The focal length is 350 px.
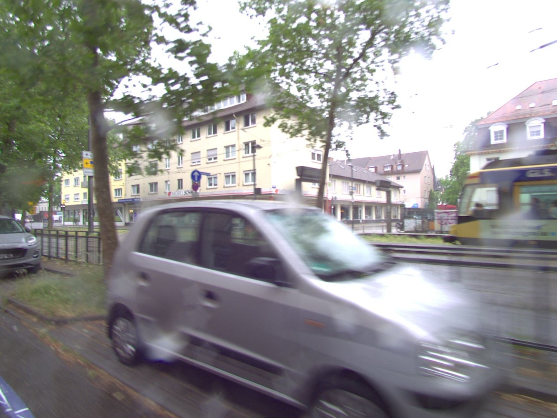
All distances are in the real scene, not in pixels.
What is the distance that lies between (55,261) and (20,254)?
2.57 m

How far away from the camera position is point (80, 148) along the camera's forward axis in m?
33.7

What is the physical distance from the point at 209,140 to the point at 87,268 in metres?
30.2

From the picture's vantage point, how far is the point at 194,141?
39.1 metres

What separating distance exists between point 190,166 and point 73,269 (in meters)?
31.7

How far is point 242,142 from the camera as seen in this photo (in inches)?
1360

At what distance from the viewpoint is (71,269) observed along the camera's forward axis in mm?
9117

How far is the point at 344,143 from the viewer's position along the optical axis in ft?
45.8

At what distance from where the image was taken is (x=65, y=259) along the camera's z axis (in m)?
10.3

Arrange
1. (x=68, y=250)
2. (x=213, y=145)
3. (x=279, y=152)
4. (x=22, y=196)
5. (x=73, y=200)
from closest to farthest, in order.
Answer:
(x=68, y=250), (x=22, y=196), (x=279, y=152), (x=213, y=145), (x=73, y=200)

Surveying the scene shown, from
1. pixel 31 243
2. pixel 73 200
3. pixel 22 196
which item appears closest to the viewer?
pixel 31 243

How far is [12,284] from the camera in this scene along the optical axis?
7519 millimetres

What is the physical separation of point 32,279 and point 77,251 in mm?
1311

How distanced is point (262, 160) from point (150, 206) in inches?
1171

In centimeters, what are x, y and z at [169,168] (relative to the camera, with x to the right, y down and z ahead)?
(-1352, -486, 4253)

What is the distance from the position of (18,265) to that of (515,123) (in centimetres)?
5121

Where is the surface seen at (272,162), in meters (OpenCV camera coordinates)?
(-0.51, -4.21, 32.42)

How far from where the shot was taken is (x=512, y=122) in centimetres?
4362

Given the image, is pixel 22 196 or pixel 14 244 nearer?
pixel 14 244

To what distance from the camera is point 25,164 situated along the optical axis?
471 inches

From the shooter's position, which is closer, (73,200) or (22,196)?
(22,196)

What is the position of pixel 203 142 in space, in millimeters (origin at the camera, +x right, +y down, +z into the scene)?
(-8349, -7211, 38351)

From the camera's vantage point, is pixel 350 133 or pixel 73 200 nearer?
pixel 350 133
